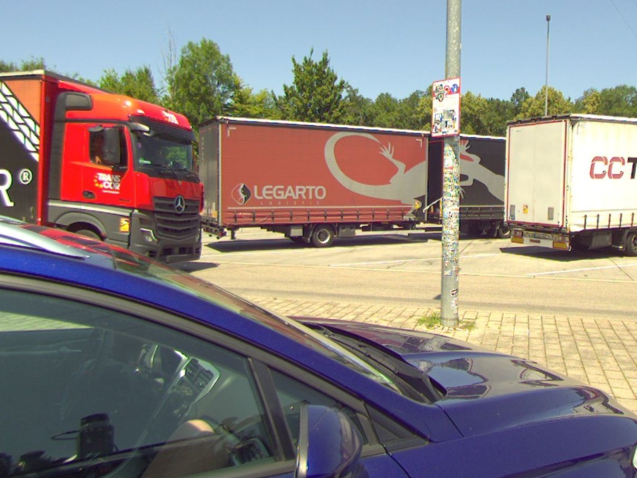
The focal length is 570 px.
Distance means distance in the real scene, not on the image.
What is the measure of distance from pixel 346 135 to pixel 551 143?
6.88 meters

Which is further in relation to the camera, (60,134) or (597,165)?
(597,165)

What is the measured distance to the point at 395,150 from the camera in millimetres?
20154

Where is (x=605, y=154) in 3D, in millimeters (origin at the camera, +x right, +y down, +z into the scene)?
(8363, -2372, 15752)

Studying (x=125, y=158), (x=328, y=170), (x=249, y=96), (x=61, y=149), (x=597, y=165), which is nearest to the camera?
(x=61, y=149)

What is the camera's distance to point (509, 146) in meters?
17.0

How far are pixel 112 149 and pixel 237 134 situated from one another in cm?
458

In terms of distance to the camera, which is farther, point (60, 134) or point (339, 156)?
point (339, 156)

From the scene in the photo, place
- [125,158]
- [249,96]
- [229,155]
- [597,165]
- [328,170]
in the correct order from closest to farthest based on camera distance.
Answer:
[125,158], [597,165], [229,155], [328,170], [249,96]

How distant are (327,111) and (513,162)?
1143 inches

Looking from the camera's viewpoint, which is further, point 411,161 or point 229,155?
point 411,161

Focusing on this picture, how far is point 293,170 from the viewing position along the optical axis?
18.6 metres

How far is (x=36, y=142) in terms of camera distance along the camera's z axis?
12182 millimetres

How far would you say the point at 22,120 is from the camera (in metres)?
12.4

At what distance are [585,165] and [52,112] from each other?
1345cm

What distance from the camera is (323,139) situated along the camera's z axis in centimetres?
1895

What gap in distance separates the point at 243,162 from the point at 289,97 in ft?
94.6

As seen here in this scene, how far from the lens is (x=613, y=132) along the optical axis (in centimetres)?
1583

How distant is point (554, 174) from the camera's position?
1545 cm

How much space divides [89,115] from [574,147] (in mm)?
12231

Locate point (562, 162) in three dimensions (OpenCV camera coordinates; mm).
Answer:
(6828, -2036, 15193)

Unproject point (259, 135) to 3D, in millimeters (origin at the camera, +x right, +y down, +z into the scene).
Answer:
(-1824, -3137, 18042)

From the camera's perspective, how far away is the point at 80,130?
38.0ft
